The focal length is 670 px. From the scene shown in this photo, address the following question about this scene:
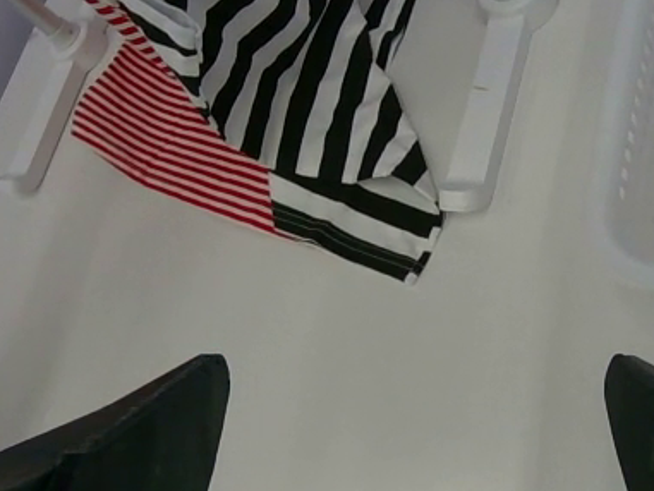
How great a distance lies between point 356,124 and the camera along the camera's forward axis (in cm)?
53.3

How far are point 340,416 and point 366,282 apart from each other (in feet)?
0.320

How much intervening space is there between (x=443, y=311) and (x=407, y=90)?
0.638 feet

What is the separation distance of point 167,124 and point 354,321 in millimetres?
302

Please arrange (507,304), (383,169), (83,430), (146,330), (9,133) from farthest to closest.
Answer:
(9,133), (146,330), (383,169), (507,304), (83,430)

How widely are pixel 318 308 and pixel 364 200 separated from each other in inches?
3.49

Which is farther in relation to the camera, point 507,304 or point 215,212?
point 215,212

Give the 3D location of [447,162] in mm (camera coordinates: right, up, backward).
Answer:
(89, 61, -494)

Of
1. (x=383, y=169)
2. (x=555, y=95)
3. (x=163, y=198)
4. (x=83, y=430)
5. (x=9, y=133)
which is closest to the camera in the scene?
(x=83, y=430)

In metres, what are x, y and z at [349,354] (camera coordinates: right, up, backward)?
(0.016, -0.077, -0.474)

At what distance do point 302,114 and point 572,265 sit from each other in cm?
23.7

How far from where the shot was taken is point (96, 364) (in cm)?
60.3

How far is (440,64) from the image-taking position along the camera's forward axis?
1.759 feet

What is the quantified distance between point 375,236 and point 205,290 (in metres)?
0.159

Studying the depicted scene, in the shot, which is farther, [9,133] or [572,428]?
[9,133]

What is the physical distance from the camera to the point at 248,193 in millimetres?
580

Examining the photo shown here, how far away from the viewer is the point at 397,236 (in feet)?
1.606

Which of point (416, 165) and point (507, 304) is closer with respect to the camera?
point (507, 304)

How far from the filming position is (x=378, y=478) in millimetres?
426

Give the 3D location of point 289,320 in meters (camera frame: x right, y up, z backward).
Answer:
(-0.027, -0.057, -0.514)

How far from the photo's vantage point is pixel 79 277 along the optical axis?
2.174 ft

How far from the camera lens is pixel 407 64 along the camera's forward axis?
0.554m

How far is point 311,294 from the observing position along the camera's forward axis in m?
0.512
